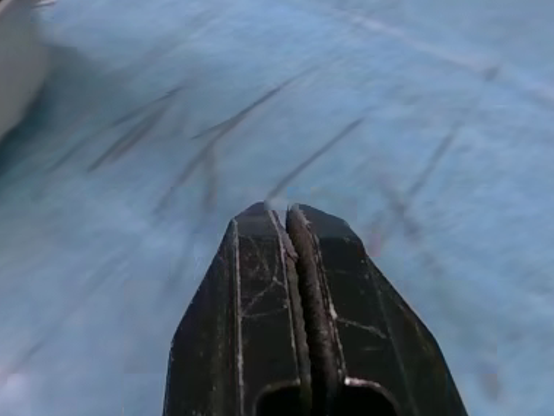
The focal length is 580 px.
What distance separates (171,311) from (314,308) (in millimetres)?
43

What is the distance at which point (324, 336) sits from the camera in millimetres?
66

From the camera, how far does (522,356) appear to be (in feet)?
0.34

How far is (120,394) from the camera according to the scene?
0.10 metres

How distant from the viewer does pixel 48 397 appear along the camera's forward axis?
3.76 inches

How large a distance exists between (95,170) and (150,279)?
1.29 inches

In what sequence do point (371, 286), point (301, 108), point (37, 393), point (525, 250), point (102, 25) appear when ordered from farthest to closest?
1. point (102, 25)
2. point (301, 108)
3. point (525, 250)
4. point (37, 393)
5. point (371, 286)

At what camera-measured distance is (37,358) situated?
100 mm

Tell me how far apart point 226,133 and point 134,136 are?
0.87 inches

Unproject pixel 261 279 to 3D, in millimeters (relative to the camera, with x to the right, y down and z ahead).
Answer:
(-2, 9, 73)

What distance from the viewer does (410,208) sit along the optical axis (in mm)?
124

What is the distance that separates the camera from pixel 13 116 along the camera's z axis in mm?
119

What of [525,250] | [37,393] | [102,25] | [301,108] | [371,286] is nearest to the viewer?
[371,286]

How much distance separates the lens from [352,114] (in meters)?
0.14

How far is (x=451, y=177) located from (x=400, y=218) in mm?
18

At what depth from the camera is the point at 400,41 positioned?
0.17 m

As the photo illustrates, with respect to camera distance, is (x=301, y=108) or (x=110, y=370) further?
(x=301, y=108)

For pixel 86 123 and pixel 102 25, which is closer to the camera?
pixel 86 123

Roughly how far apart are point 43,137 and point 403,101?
9.0 centimetres

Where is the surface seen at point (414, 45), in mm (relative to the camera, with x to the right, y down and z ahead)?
(39, -46, 165)

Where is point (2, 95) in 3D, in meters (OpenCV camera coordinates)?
(-0.058, -0.024, 0.115)

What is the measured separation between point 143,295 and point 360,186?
2.05 inches

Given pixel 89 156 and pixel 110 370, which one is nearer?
pixel 110 370
